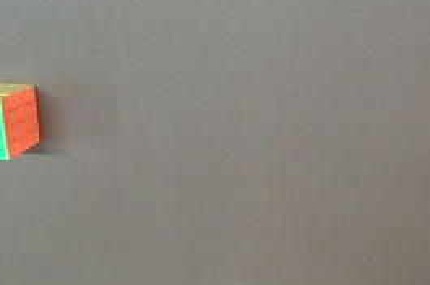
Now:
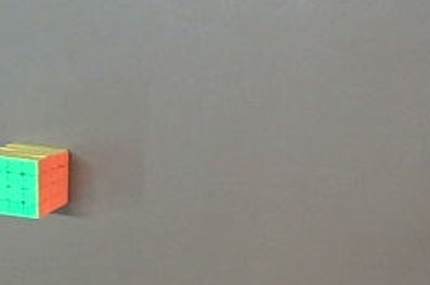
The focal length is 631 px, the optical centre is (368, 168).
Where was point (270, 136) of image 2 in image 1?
[247, 58]
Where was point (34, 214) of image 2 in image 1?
[5, 156]
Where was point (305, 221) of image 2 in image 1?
[291, 146]
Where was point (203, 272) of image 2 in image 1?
[189, 205]
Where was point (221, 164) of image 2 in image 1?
[197, 91]
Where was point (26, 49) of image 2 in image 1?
out of view
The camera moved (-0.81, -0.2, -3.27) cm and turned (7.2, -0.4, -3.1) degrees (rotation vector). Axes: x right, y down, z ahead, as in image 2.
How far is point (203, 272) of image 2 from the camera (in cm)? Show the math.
Match in image 1: (189, 205)
Lens distortion: small
Without the rotation = (189, 205) rotated by (-7.2, 0.4, 3.1) degrees = (187, 276)
Shift in x = 187 - 203 = -16 px
Pixels from centre = 187 - 368 = -181 px
Depth = (focal length * move right - pixels from centre * move ahead) / shift = (631 * (-0.81) - (-181) * (-3.27)) / (-16) = (-511.11 - 591.87) / (-16) = -1102.98 / (-16) = 68.9 cm
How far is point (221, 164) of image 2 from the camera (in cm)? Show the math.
Match in image 1: (197, 91)
Lens distortion: small
Without the rotation = (197, 91) rotated by (-7.2, 0.4, 3.1) degrees = (205, 162)
Shift in x = 205 - 221 = -16 px
Pixels from centre = 205 - 368 = -163 px
Depth = (focal length * move right - pixels from centre * move ahead) / shift = (631 * (-0.81) - (-163) * (-3.27)) / (-16) = (-511.11 - 533.01) / (-16) = -1044.12 / (-16) = 65.3 cm
